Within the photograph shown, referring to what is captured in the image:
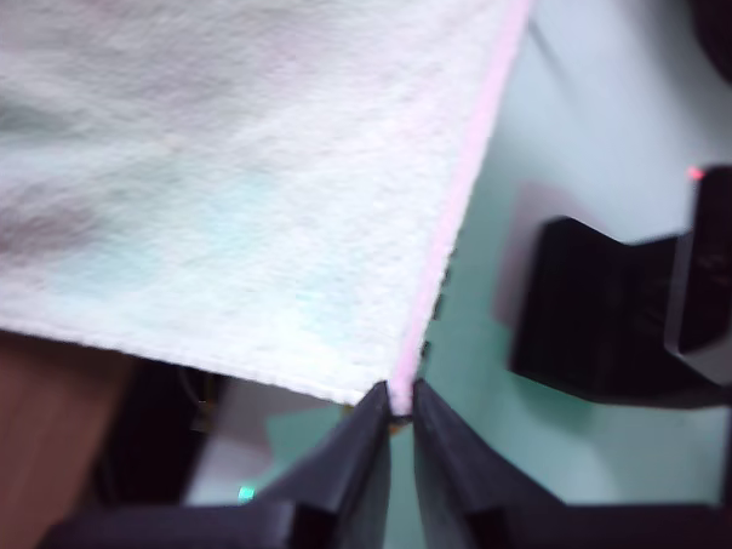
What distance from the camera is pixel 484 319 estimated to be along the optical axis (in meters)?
0.271

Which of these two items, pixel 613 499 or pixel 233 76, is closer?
pixel 233 76

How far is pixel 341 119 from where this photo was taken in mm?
222

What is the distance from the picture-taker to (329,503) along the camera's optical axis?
79mm

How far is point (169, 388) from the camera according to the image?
0.210 metres

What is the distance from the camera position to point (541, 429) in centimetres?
27.6

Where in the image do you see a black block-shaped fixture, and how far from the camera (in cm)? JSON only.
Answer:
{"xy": [604, 315], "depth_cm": 28.0}

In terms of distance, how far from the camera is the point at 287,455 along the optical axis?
0.739 ft

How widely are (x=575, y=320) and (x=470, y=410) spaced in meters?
0.070

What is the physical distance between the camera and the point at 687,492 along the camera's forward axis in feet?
1.039

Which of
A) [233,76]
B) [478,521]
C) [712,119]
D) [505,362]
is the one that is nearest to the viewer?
[478,521]

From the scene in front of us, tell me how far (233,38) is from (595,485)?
27.7 cm

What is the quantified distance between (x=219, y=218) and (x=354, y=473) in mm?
142

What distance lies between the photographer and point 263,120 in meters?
0.219

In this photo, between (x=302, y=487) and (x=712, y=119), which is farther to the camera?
(x=712, y=119)

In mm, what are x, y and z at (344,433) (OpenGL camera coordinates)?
(-4, -30, -103)

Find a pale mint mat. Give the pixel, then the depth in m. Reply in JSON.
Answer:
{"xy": [592, 127], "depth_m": 0.324}

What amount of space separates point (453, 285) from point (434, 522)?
0.575 ft

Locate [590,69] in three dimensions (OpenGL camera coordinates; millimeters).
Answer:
(136, 124, -331)
